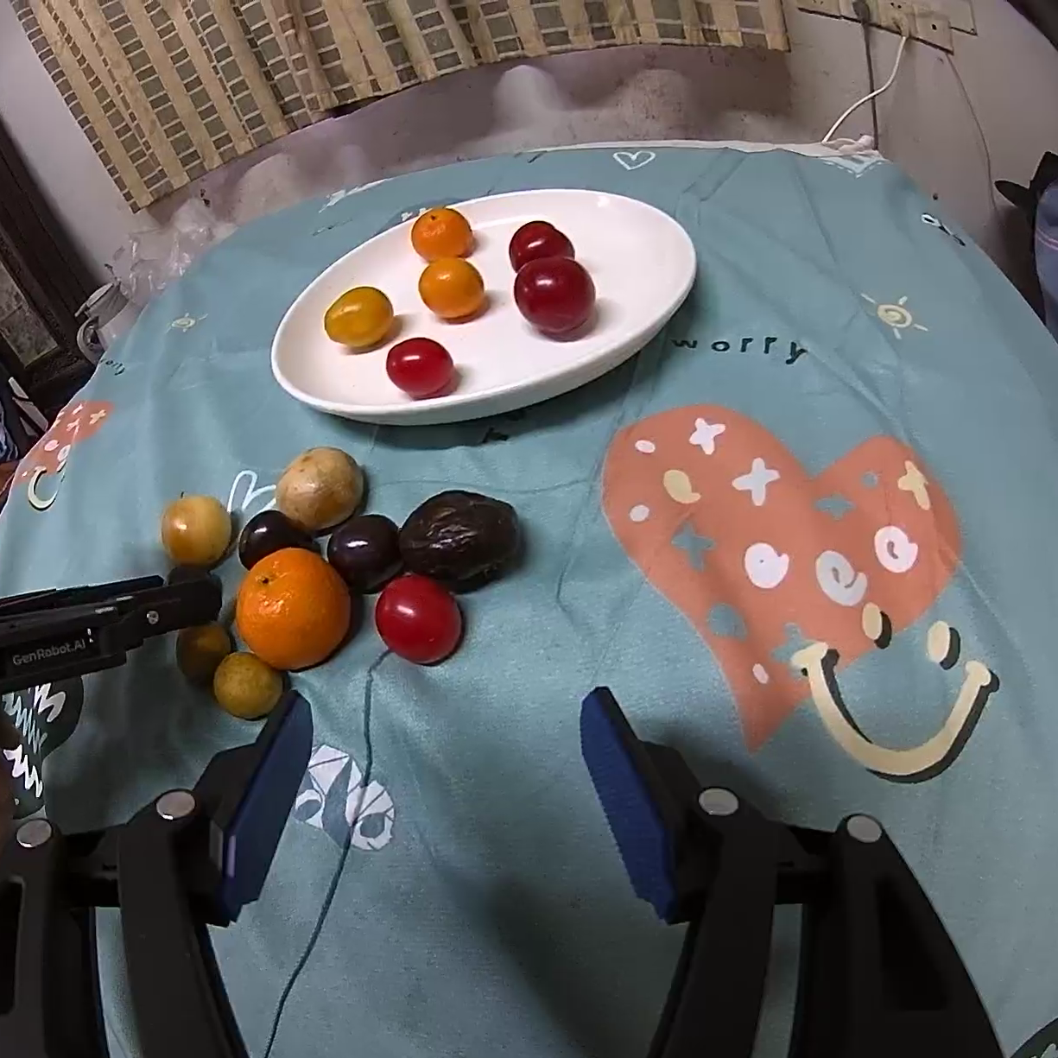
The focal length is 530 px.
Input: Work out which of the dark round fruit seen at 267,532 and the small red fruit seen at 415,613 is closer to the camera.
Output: The small red fruit
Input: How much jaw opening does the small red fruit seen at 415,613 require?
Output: Approx. 3.2 cm
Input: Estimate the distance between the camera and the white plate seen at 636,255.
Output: Approx. 26.8 cm
